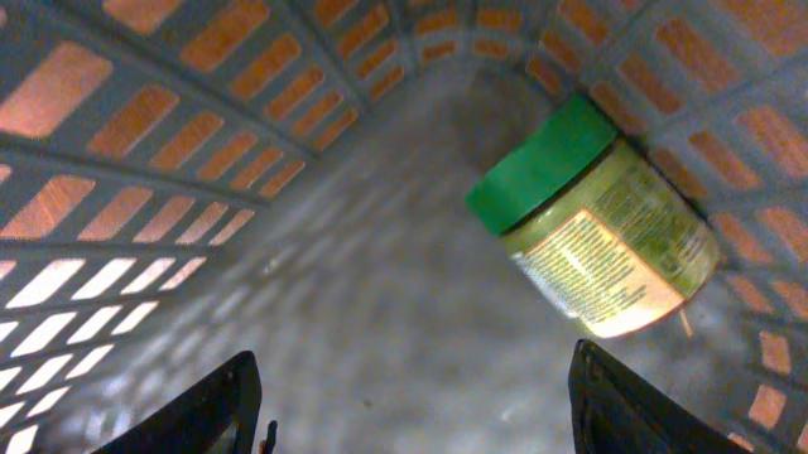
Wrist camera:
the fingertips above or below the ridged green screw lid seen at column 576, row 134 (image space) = Below.
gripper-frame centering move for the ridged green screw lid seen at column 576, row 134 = 63 mm to the right, 37 mm up.
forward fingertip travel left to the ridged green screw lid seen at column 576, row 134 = 78 mm.
